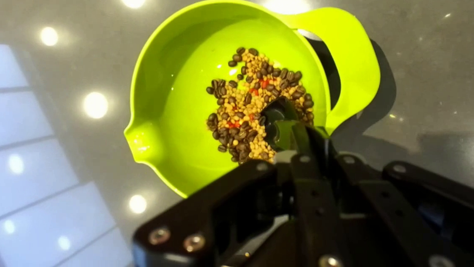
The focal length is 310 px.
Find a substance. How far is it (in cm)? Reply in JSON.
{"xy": [235, 124], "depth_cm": 34.9}
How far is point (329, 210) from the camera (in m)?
0.090
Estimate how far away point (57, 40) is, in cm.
43.1
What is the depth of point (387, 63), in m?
0.303
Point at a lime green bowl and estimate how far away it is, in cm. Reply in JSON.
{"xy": [190, 48], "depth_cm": 33.1}
